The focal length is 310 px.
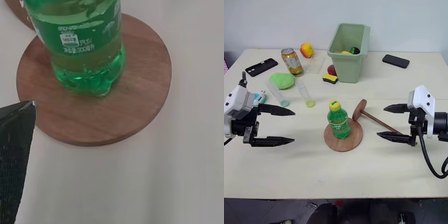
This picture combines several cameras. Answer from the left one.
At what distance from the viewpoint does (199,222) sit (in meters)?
0.230

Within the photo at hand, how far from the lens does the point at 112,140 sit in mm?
253

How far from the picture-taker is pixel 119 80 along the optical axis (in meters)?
0.272

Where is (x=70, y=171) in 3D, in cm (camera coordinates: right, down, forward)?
(-3.3, 4.7, 25.4)

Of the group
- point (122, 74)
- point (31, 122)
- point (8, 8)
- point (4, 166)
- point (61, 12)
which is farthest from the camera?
point (8, 8)

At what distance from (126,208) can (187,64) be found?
138mm

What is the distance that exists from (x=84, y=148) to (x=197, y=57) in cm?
13.4

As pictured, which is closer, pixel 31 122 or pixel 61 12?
pixel 31 122

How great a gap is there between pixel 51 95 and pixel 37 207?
93 mm

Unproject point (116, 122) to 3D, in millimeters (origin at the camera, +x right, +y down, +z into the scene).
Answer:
(4, 8, 257)

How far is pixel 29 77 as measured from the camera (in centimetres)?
28.3

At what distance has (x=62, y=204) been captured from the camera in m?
0.244

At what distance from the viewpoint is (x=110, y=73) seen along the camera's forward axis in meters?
0.249

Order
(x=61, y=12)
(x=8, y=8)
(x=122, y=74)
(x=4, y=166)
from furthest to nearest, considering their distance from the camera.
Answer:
(x=8, y=8) > (x=122, y=74) > (x=61, y=12) > (x=4, y=166)

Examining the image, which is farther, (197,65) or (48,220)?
(197,65)

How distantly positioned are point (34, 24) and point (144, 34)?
128 millimetres

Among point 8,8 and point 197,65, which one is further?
point 8,8

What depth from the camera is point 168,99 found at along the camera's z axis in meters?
0.271

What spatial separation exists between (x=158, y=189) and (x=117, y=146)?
0.154ft

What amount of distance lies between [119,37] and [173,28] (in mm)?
94

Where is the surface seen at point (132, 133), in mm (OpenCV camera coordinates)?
(17, 17, 255)

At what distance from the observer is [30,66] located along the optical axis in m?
0.288

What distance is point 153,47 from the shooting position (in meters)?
0.284
